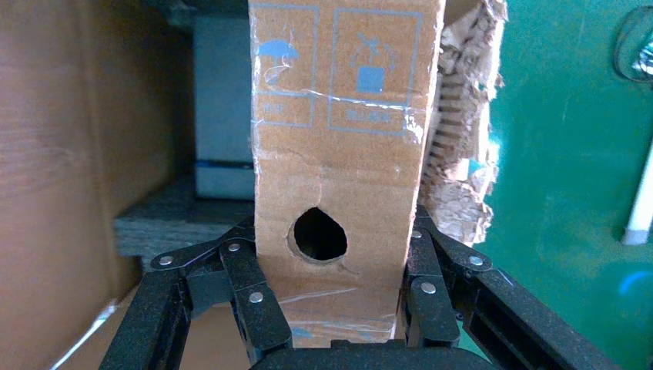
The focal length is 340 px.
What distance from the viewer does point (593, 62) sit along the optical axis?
36.4 cm
